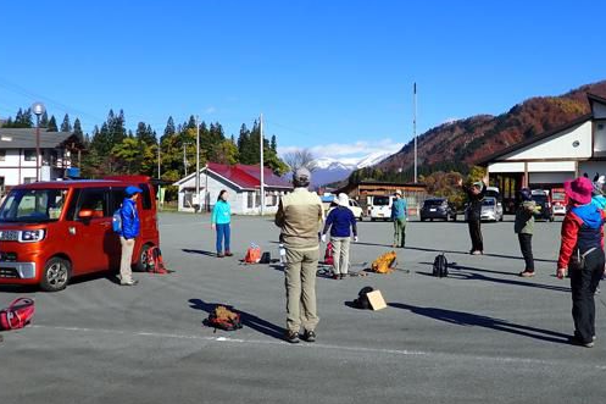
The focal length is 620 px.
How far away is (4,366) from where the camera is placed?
632cm

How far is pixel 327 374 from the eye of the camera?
5.97m

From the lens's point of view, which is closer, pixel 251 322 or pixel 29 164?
pixel 251 322

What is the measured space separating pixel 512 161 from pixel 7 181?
50.7m

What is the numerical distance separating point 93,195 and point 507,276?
8.49 metres

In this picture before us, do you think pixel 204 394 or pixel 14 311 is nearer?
pixel 204 394

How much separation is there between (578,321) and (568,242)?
2.90ft

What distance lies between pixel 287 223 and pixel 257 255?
27.8 feet

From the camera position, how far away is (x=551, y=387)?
5475 mm

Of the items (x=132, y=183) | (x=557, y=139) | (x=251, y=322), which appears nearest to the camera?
(x=251, y=322)

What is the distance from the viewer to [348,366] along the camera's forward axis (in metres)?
6.21

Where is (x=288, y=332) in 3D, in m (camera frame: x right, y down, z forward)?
(-0.17, 1.50, 7.22)

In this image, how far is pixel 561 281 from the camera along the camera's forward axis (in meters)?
12.1

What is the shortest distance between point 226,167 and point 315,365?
65.6 m

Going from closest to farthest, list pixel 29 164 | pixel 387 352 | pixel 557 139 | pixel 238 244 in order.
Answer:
pixel 387 352, pixel 238 244, pixel 557 139, pixel 29 164

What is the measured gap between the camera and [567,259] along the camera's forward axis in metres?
7.04

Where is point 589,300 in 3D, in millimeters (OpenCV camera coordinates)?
(3151, 1086, 6794)

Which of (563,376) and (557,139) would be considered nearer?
(563,376)

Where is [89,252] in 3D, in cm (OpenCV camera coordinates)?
(-396, 93, 1172)

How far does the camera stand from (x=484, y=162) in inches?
2099

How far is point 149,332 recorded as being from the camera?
7842 mm

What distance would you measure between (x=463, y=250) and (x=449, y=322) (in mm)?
10953

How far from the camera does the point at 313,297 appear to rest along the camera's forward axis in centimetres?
718
